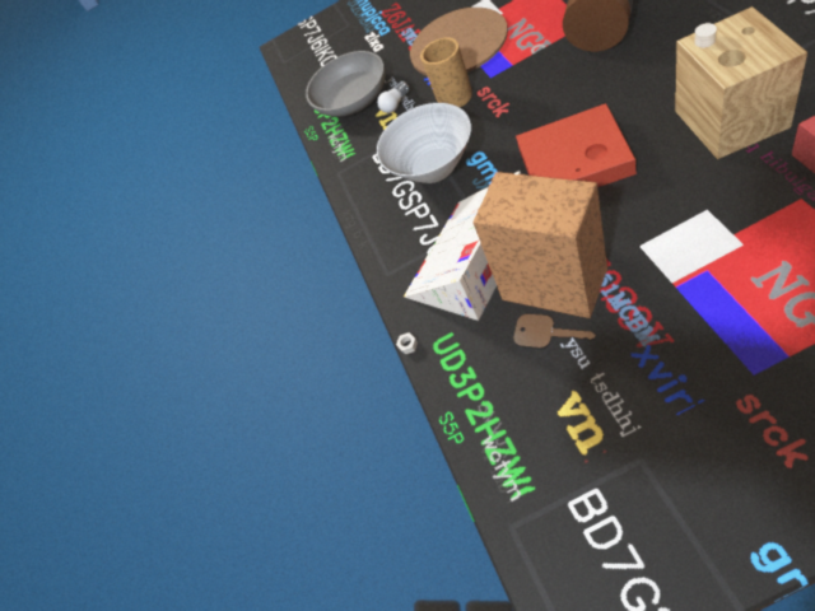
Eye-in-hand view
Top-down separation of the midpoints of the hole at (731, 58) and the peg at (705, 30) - 27 millimeters
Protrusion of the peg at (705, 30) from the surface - 9 millimeters
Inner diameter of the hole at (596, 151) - 17 millimeters
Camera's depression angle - 53 deg
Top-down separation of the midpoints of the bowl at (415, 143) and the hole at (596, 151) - 143 millimeters
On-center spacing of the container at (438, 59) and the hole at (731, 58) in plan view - 243 millimeters
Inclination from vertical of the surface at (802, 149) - 0 deg
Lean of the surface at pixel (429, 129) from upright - 35 deg
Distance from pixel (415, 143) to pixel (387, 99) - 70 millimeters
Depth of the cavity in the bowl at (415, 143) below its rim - 33 millimeters
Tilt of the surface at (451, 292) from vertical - 0 deg
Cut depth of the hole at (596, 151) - 5 millimeters
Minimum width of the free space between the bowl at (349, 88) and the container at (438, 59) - 57 millimeters
